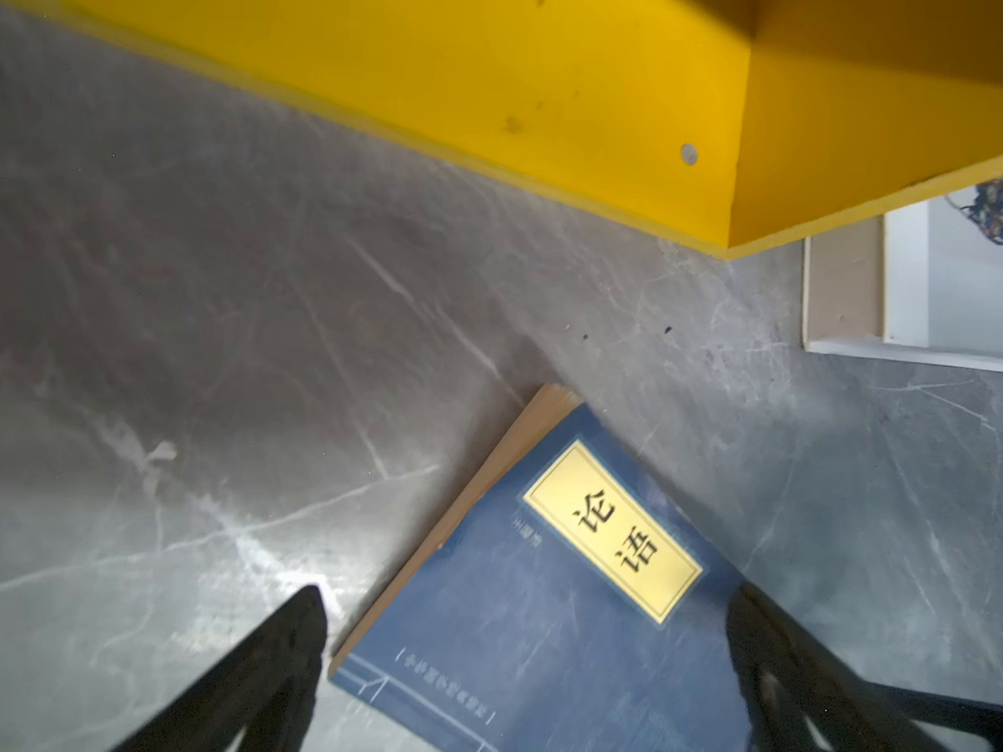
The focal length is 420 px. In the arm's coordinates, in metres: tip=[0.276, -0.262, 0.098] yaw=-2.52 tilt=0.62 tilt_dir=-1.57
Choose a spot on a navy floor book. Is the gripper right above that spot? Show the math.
Navy floor book: pixel (548, 605)
Where the gripper would land: (450, 514)
Offset right in the image ≈ 0.042 m
Offset up in the image ≈ -0.041 m
Image right, in the arm's axes = (cos(yaw), sin(yaw)) = (cos(-2.52), sin(-2.52)) = (-0.813, -0.582)
Image up, in the arm's axes = (-sin(yaw), cos(yaw)) = (0.582, -0.813)
Move = offset right × image right + offset up × image up = 0.042 × (-0.813, -0.582) + (-0.041) × (0.582, -0.813) = (-0.058, 0.009) m
Target = tip + move = (0.276, -0.262) + (-0.058, 0.009) = (0.218, -0.253) m
Distance to move = √((-0.058)² + 0.009²) = 0.059 m
Lined up (within 0.02 m)? 0.059 ≥ 0.02, so no
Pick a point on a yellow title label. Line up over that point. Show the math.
Yellow title label: pixel (614, 530)
Where the gripper would land: (450, 514)
Offset right in the image ≈ 0.071 m
Offset up in the image ≈ -0.014 m
Image right, in the arm's axes = (cos(yaw), sin(yaw)) = (cos(-2.52), sin(-2.52)) = (-0.813, -0.582)
Image up, in the arm's axes = (-sin(yaw), cos(yaw)) = (0.582, -0.813)
Move = offset right × image right + offset up × image up = 0.071 × (-0.813, -0.582) + (-0.014) × (0.582, -0.813) = (-0.066, -0.030) m
Target = tip + move = (0.276, -0.262) + (-0.066, -0.030) = (0.210, -0.292) m
Distance to move = √((-0.066)² + (-0.030)²) = 0.072 m
Lined up already (within 0.02 m)? 0.072 ≥ 0.02, so no
